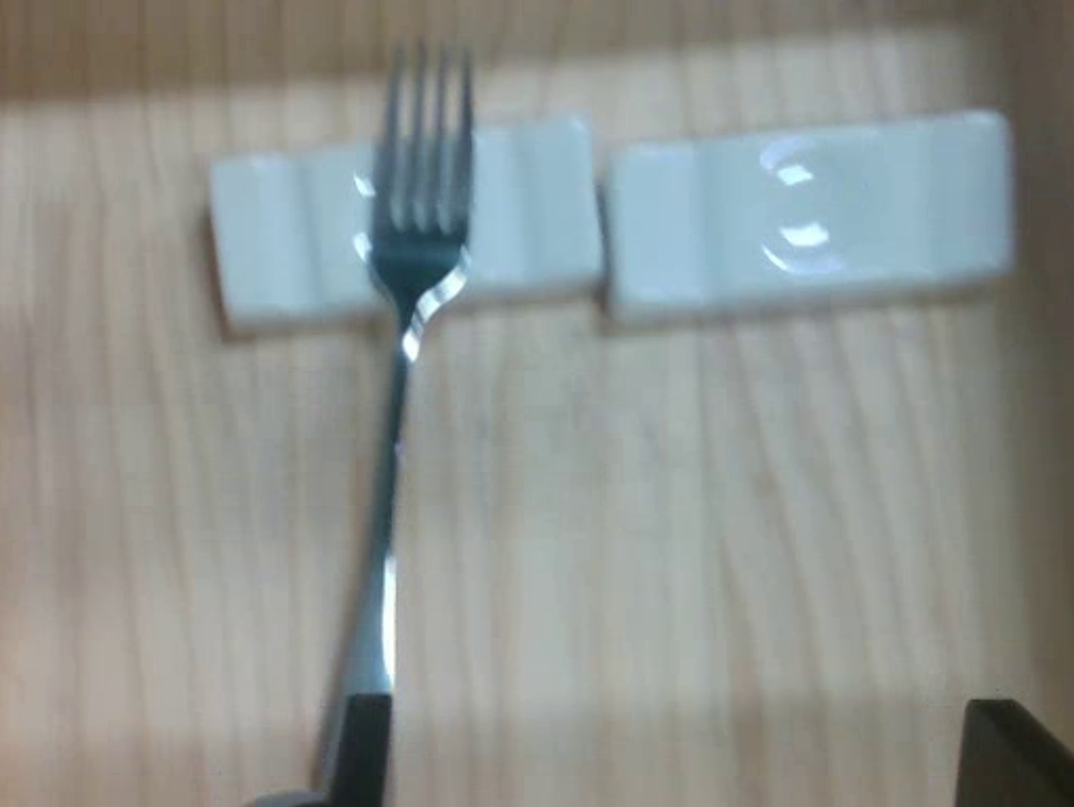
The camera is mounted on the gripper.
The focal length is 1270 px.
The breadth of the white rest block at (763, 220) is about 45 mm.
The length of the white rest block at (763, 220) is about 108 mm.
